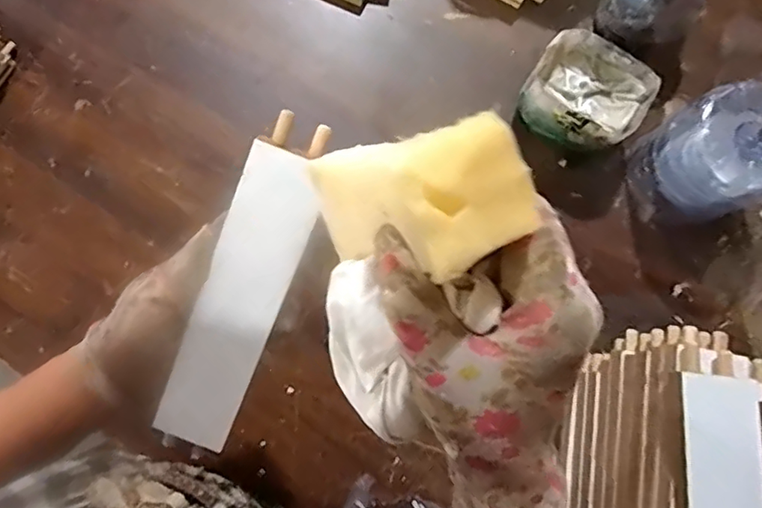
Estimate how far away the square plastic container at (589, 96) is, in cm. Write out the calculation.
Opposite edges: (536, 64), (639, 127)
Actual size ≈ 11.4 cm
Apparent size = sqrt((639 - 536)^2 + (127 - 64)^2) = 121 px
Focal length ≈ 550 px
Depth = focal length * actual size / apparent size = 550 * 11.4 / 121 = 51.8 cm
